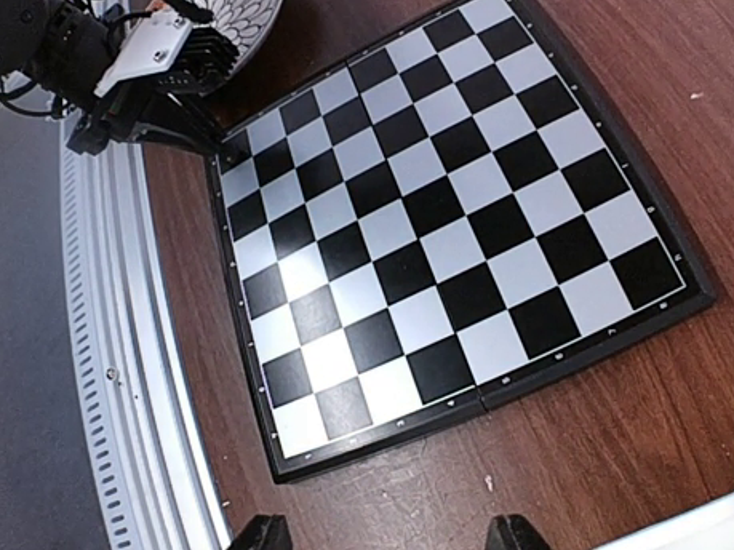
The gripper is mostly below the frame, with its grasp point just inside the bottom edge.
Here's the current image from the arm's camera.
Is the chessboard at 451,234 on the gripper's line, within 0.03 m?
=> Nope
